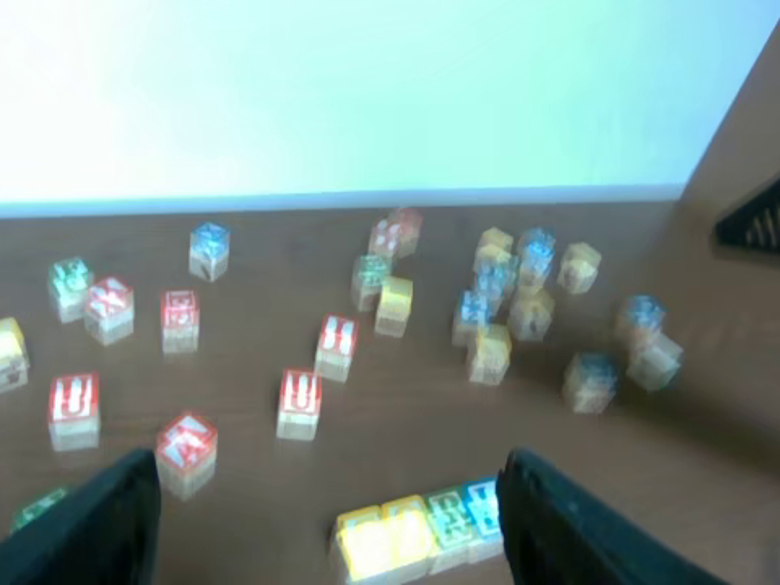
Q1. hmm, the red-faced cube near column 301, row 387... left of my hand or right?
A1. Left

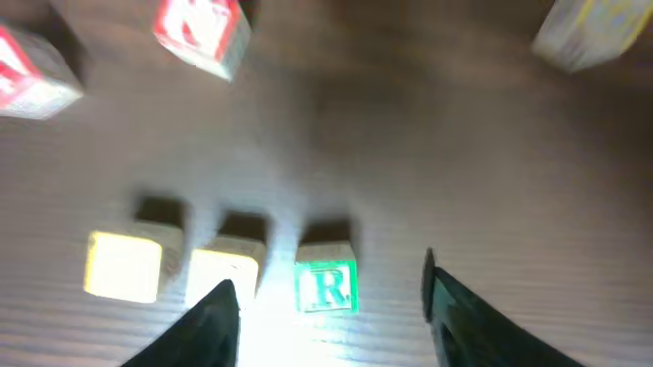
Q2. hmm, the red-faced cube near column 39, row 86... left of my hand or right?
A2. Left

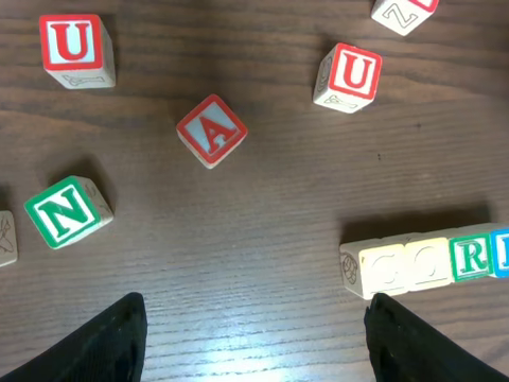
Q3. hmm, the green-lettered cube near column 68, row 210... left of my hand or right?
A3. Left

